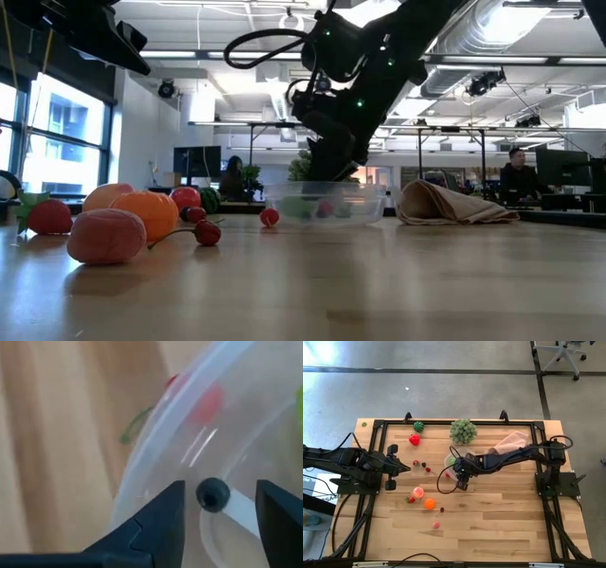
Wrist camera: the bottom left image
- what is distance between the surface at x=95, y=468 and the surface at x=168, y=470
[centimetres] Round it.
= 4
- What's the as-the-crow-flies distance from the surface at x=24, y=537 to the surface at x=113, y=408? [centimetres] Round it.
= 8
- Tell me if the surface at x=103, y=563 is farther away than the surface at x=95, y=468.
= no
